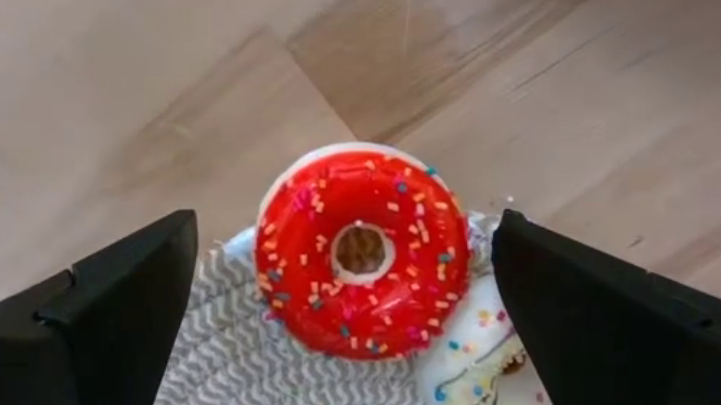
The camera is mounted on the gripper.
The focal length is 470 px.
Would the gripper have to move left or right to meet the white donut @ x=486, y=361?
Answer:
Right.
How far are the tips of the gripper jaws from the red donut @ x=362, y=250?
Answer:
0.013 metres.
